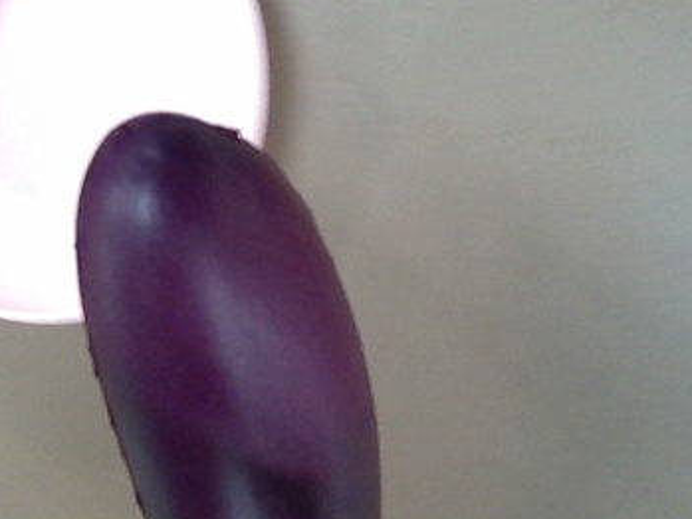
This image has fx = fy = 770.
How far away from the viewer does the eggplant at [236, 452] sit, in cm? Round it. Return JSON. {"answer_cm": 11}
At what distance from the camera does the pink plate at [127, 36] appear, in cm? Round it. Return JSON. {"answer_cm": 30}
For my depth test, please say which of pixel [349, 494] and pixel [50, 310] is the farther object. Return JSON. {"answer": "pixel [50, 310]"}
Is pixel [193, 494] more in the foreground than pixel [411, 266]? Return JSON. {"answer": true}
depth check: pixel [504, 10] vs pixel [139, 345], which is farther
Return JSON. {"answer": "pixel [504, 10]"}
